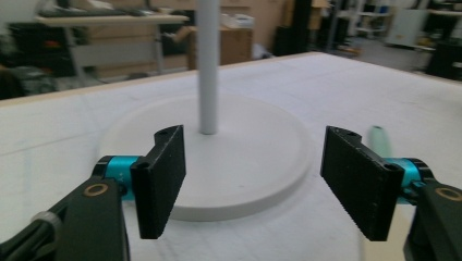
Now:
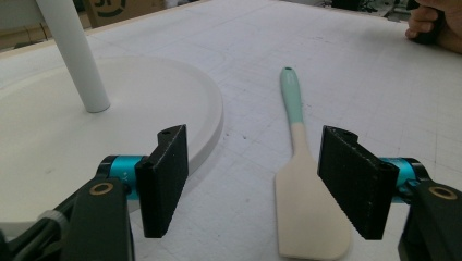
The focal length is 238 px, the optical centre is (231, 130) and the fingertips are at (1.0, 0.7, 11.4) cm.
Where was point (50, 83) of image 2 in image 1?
[174, 106]
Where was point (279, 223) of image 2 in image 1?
out of view
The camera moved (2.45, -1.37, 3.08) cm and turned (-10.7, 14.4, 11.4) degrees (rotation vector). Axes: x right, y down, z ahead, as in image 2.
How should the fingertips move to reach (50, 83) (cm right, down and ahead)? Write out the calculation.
Match in image 1: (174, 106)
Lens distortion: small
Corrected for the turn = (174, 106) rotated by (10.7, -14.4, -11.4) degrees = (93, 75)
Disparity in x = 93 - 50 = 43 px
Pixels from centre = 93 - 231 = -138 px
Depth = (focal length * move right - pixels from centre * move ahead) / disparity = (238 * 2.45 - (-138) * 3.08) / 43 = (583.1 - (-425.04)) / 43 = 1008.14 / 43 = 23.4 cm
Right of the camera: about -18.0 cm
Down from the camera: about -4.7 cm
Offset = (right, down, depth) - fingertips = (-18.0, -4.7, 23.4) - (1.0, 0.7, 11.4) = (-19.0, -5.4, 12.0) cm
Is that point where the fingertips would close? no
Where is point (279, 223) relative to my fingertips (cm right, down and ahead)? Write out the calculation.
Match in image 1: out of view, so can't triangulate
Depth by eye: about 13.2 cm
Right of the camera = (x - centre x) * depth / focal length = (279 - 231) * 13.2 / 238 = 2.7 cm
Down from the camera = (y - centre y) * depth / focal length = (223 - 130) * 13.2 / 238 = 5.2 cm
Offset = (right, down, depth) - fingertips = (2.7, 5.2, 13.2) - (1.0, 0.7, 11.4) = (1.7, 4.5, 1.8) cm
Is that point where the fingertips would close? no
